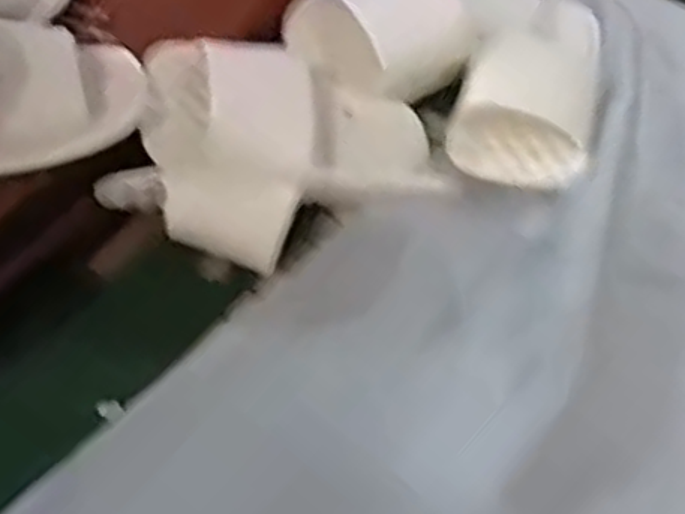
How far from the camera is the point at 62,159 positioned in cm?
58.9

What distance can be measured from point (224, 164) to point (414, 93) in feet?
0.713

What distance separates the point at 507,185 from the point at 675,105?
176 millimetres

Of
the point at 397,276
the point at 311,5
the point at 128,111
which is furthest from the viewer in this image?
the point at 311,5

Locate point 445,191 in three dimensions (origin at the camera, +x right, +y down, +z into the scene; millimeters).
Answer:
(76, -49, 754)

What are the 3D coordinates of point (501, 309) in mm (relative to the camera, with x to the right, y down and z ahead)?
(103, 35, 667)

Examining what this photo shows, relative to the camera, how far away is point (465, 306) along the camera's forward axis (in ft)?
2.195

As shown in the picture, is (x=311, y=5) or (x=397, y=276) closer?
(x=397, y=276)

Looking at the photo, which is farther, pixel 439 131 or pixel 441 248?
pixel 439 131

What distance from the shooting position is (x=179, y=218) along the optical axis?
619 mm

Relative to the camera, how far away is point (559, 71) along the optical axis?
2.694ft

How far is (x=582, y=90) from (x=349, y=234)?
24.7 cm

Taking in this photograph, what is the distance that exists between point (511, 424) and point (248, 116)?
0.256 m

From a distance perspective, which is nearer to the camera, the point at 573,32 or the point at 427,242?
the point at 427,242

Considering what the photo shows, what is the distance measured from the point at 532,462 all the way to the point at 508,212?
0.740 ft

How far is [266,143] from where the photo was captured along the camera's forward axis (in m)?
0.642

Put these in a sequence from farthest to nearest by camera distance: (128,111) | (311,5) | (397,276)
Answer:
(311,5)
(397,276)
(128,111)

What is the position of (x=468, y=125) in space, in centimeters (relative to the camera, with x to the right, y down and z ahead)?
(9.5, -10.1, 78.0)

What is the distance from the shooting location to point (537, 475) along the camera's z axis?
1.874 feet

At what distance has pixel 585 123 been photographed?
803mm

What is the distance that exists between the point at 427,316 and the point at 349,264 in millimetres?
64

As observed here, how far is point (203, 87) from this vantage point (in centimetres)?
65.6

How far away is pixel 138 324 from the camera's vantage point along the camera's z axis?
2.430 feet
